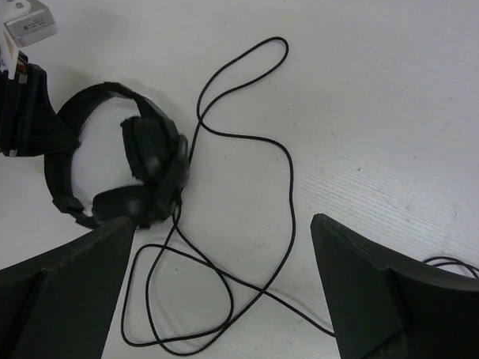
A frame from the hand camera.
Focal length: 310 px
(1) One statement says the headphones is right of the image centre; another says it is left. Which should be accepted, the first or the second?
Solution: the second
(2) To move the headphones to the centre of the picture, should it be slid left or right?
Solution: right
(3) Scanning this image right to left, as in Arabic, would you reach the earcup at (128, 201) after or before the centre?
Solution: after
